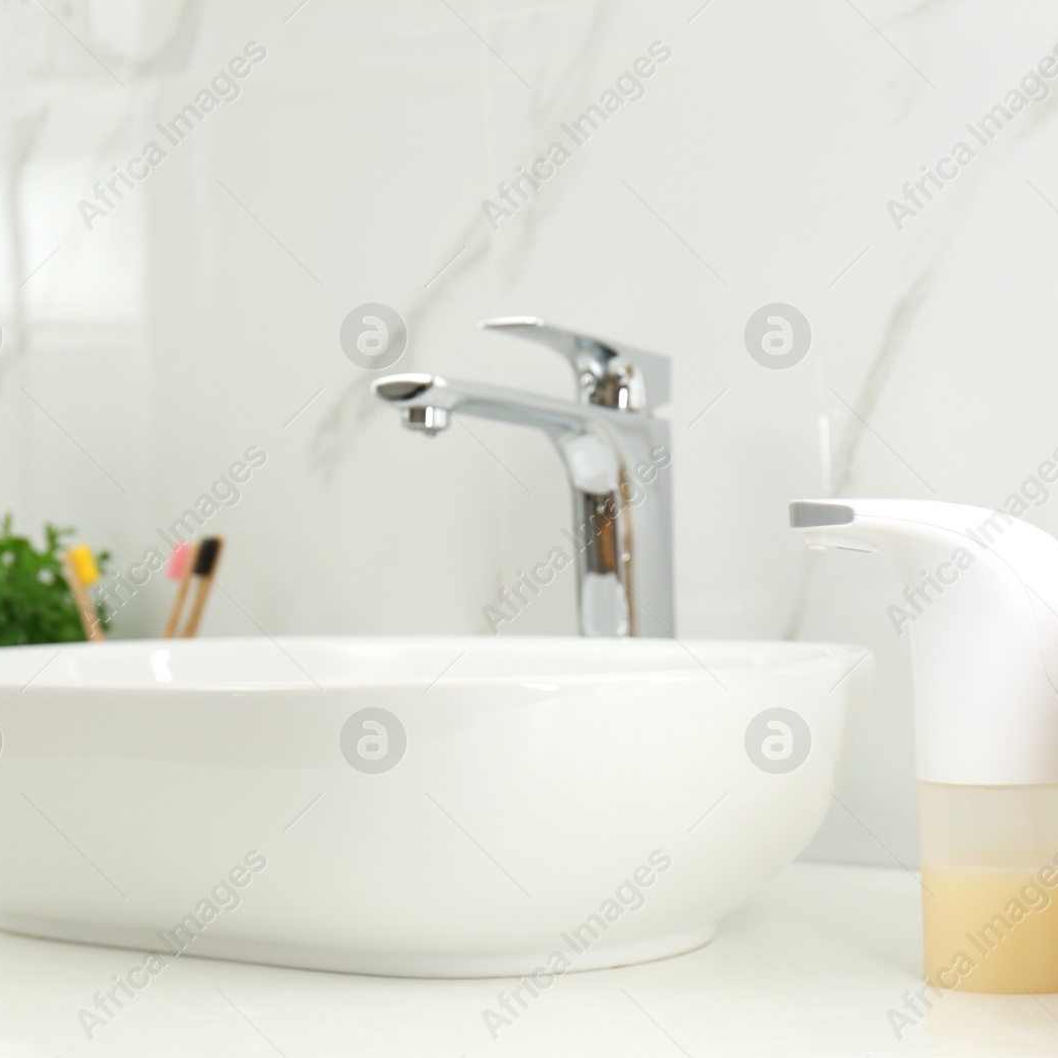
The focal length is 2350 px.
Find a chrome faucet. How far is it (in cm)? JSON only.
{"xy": [593, 466], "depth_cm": 112.7}
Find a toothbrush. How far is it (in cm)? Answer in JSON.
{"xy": [204, 580], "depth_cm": 127.0}
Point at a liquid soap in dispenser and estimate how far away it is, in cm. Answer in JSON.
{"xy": [989, 731], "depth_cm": 87.9}
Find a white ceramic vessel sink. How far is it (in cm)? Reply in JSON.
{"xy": [354, 792], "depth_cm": 87.3}
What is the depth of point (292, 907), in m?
0.904
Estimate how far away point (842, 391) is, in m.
1.110
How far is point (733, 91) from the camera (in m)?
1.141
